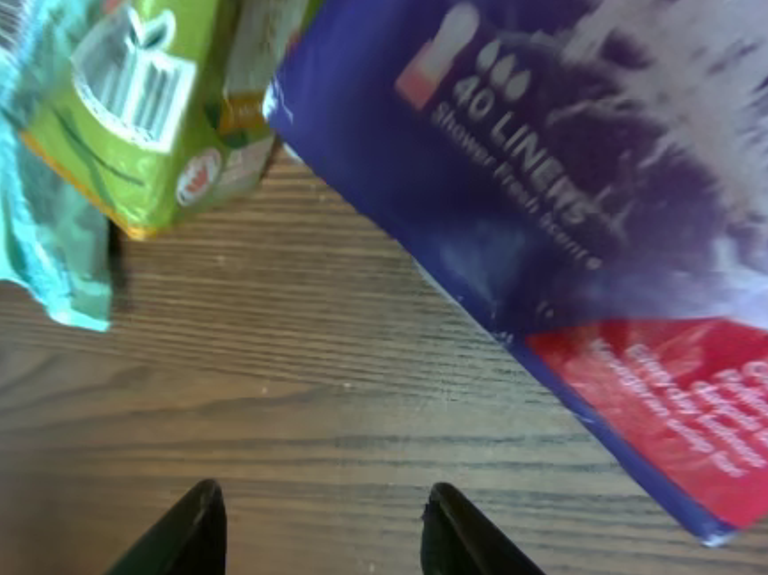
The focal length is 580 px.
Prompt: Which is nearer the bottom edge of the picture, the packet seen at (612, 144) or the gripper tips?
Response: the gripper tips

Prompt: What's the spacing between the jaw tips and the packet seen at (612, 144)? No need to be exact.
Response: 7 centimetres

